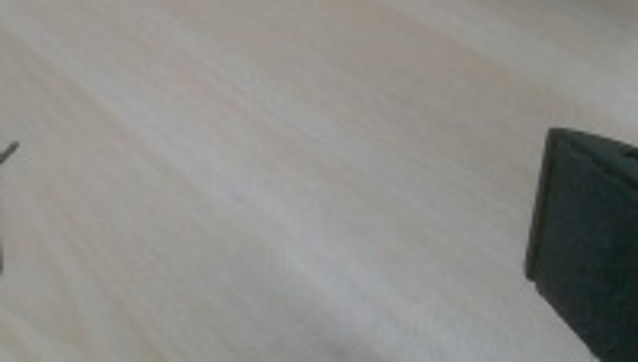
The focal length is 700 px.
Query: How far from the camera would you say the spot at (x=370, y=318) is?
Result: 16.1 centimetres.
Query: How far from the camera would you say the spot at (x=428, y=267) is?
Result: 16.7 centimetres.
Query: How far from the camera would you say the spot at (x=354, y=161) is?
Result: 18.2 centimetres.
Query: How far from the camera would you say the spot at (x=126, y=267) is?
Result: 16.8 centimetres.
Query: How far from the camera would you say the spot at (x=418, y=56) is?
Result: 20.0 centimetres.
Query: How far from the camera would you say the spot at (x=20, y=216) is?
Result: 17.8 centimetres.
